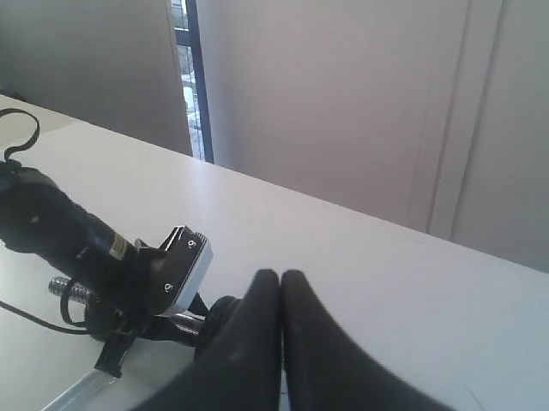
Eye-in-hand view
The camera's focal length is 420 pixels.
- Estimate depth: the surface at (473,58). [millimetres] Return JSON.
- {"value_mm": 926}
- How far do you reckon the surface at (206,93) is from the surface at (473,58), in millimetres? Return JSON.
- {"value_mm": 844}
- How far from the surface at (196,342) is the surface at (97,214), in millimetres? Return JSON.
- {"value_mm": 409}
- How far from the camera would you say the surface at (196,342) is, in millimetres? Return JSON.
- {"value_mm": 465}
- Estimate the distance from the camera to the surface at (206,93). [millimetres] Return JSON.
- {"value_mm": 1445}
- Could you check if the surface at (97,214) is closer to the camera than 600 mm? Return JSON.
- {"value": false}
